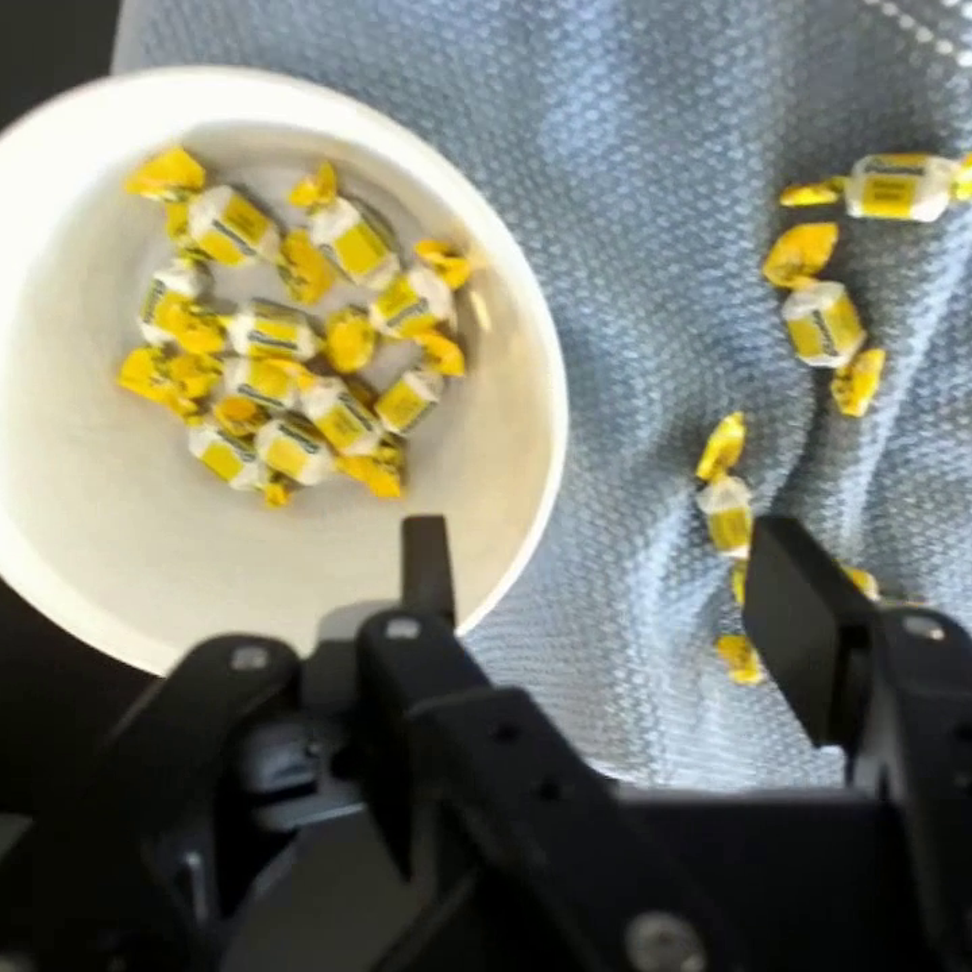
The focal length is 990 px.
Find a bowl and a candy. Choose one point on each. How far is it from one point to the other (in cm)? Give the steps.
Bowl: pixel (147, 555), depth ≈ 28.8 cm
Candy: pixel (351, 240), depth ≈ 26.4 cm
Difference across the image ≈ 10.5 cm
Depth difference = 28.8 - 26.4 = 2.4 cm
Distance = sqrt(difference across the image^2 + depth difference^2) = sqrt(10.5^2 + 2.4^2) = 10.8 cm
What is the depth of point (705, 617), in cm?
32.2
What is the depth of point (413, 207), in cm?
25.5
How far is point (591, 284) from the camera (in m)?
0.271
